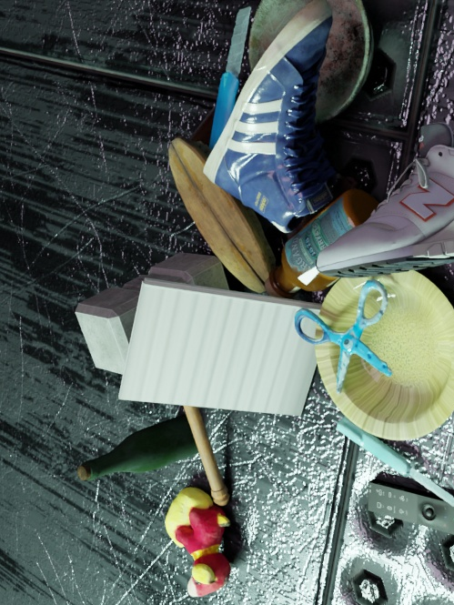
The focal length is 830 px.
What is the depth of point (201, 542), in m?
1.05
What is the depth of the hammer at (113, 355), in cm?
101.1
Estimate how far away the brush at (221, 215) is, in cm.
94.2
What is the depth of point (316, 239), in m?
0.86
